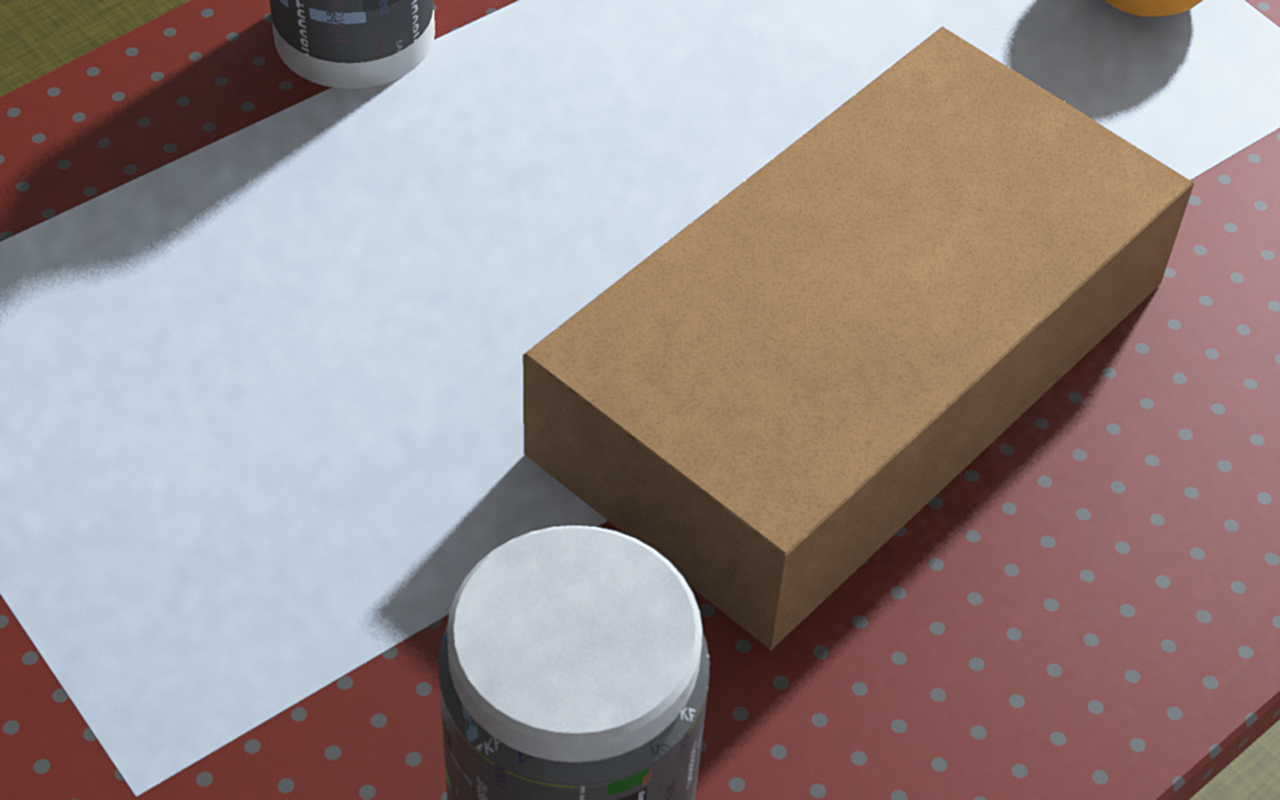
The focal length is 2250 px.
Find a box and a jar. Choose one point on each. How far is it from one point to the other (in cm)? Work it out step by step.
Box: at (849, 328), depth ≈ 81.2 cm
Jar: at (573, 673), depth ≈ 64.3 cm
Gap in the image plane ≈ 14.0 cm
Depth gap = 81.2 − 64.3 = 16.9 cm
Total distance = √(gap in the image plane² + depth gap²) = √(14.0² + 16.9²) = 21.9 cm
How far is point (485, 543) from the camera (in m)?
0.822
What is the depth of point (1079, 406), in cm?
87.1
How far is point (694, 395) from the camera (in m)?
0.790
